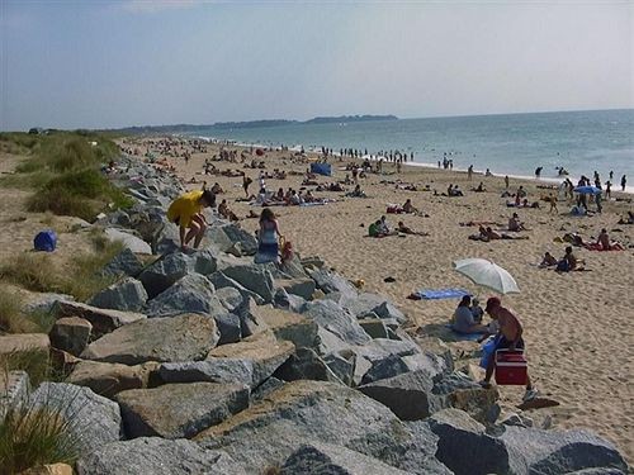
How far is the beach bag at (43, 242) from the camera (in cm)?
876.6
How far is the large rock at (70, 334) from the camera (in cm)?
468.8
